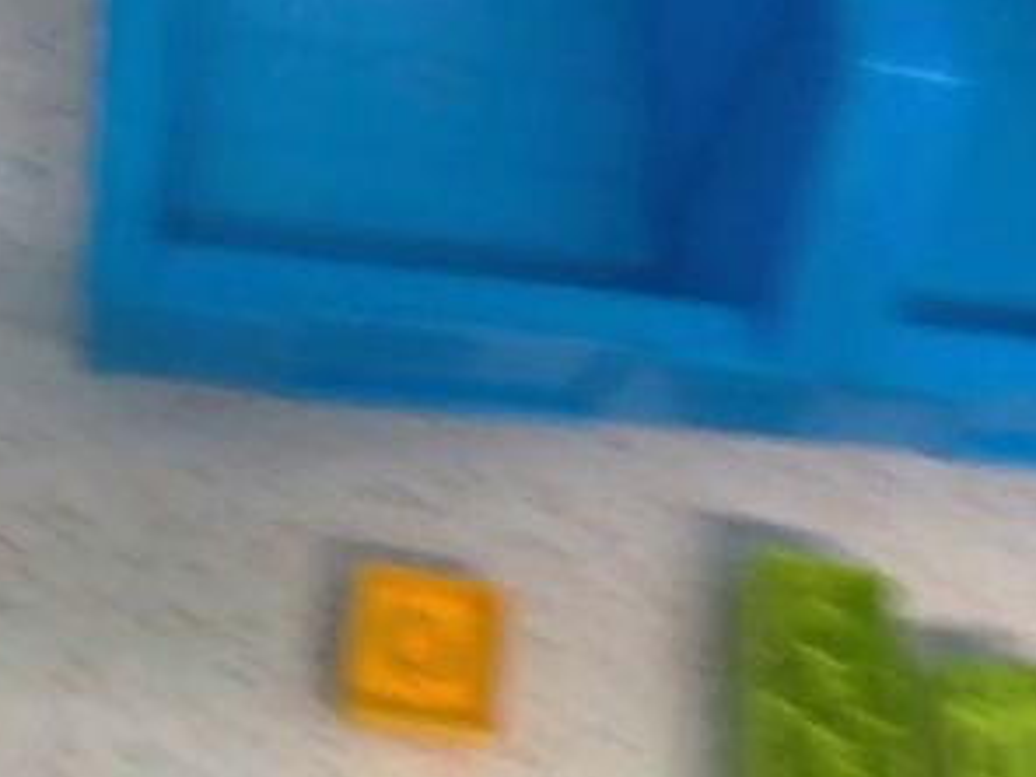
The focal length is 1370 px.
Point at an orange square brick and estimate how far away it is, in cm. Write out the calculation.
Pixel: (421, 635)
Edge pixels: (343, 643), (503, 663)
Size in the image = √((503 - 343)² + (663 - 643)²) = 161 px
True size ≈ 3.4 cm
Distance from the camera = focal length · true size / size in the image = 1370 · 3.4 / 161 = 28.9 cm
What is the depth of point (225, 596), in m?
0.288
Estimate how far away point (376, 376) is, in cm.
29.0
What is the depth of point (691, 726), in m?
0.291
